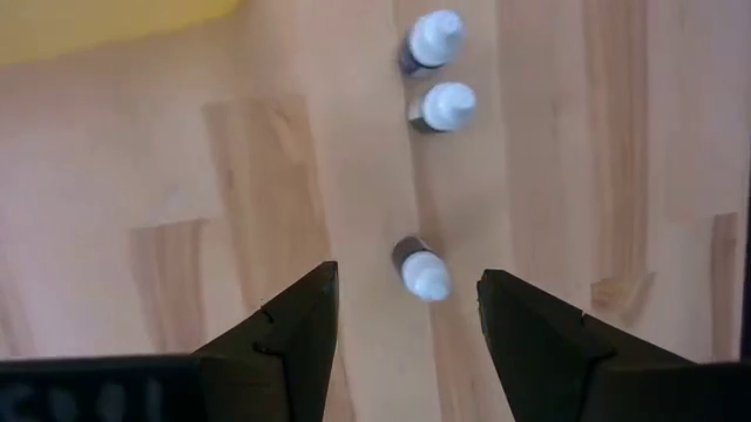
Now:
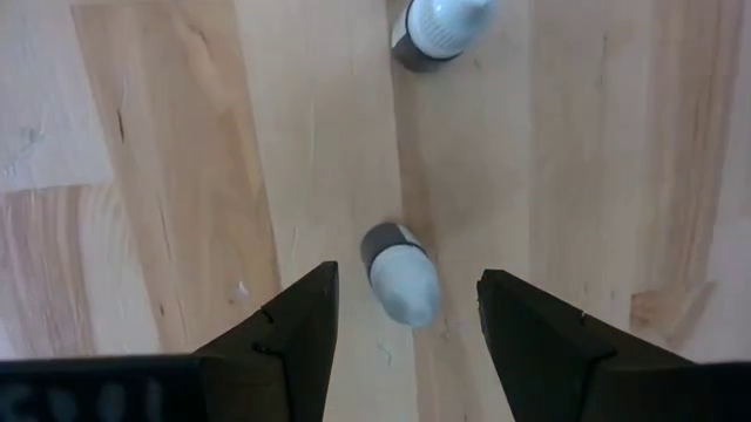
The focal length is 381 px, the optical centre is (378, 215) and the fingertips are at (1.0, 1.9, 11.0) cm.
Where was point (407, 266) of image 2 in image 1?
[426, 266]
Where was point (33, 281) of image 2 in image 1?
[166, 289]
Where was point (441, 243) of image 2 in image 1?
[448, 250]
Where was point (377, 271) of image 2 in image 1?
[405, 271]
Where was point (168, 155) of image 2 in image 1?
[260, 197]
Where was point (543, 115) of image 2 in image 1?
[515, 158]
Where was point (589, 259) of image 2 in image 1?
[557, 257]
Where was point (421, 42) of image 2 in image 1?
[431, 123]
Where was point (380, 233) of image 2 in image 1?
[405, 244]
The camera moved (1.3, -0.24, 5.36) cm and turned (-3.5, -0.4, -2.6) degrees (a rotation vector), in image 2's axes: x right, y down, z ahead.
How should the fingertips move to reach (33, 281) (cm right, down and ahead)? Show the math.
In image 1: (166, 289)
Lens distortion: small
Corrected for the turn = (166, 289) rotated by (3.5, 0.4, 2.6) degrees = (169, 255)
Parallax in x = 169 - 33 = 136 px
Pixels from centre = 169 - 378 = -209 px
Depth = (focal length * move right - pixels from centre * move ahead) / parallax = (381 * 1.3 - (-209) * 5.36) / 136 = (495.3 - (-1120.24)) / 136 = 1615.54 / 136 = 11.9 cm
Right of the camera = (x - centre x) * depth / focal length = (33 - 378) * 11.9 / 381 = -10.8 cm
Down from the camera = (y - centre y) * depth / focal length = (281 - 215) * 11.9 / 381 = 2.1 cm
Offset = (right, down, depth) - fingertips = (-10.8, 2.1, 11.9) - (1.0, 1.9, 11.0) = (-11.8, 0.2, 0.9) cm
Is that point where the fingertips would close? no
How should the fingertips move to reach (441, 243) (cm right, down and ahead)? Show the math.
In image 1: (448, 250)
Lens distortion: small
Corrected for the turn = (448, 250) rotated by (3.5, 0.4, 2.6) degrees = (449, 230)
Parallax in y = 230 - 243 = -13 px
Pixels from centre = 230 - 215 = 15 px
Depth = (focal length * move down - pixels from centre * move ahead) / parallax = (381 * (-0.24) - 15 * 5.36) / (-13) = (-91.44 - 80.4) / (-13) = -171.84 / (-13) = 13.2 cm
Right of the camera = (x - centre x) * depth / focal length = (441 - 378) * 13.2 / 381 = 2.2 cm
Down from the camera = (y - centre y) * depth / focal length = (243 - 215) * 13.2 / 381 = 1.0 cm
Offset = (right, down, depth) - fingertips = (2.2, 1.0, 13.2) - (1.0, 1.9, 11.0) = (1.2, -0.9, 2.2) cm
Is that point where the fingertips would close? no
